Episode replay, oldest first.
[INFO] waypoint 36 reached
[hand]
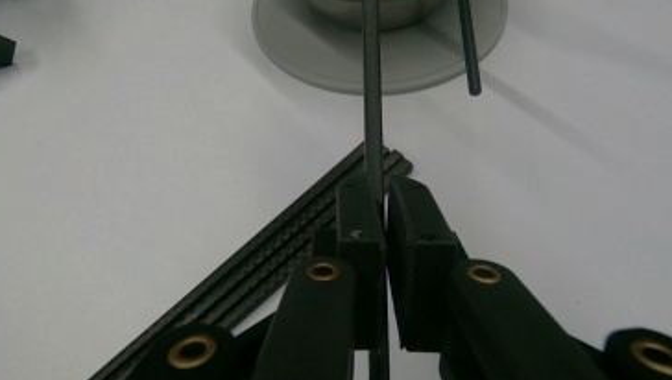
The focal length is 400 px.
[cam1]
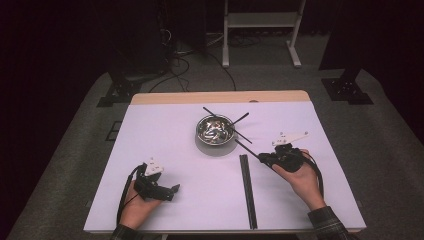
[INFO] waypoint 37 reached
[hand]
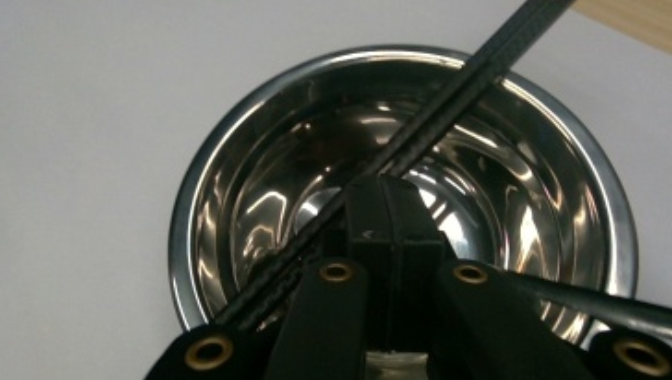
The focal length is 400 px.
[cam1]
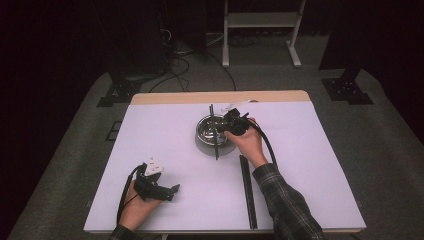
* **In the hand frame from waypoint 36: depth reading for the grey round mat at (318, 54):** 23.0 cm.
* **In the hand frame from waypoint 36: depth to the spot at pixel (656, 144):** 18.9 cm.
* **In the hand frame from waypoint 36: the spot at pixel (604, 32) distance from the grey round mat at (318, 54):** 16.7 cm.
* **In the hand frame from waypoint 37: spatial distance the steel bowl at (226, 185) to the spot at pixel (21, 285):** 11.7 cm.
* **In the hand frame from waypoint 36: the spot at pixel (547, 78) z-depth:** 21.4 cm.
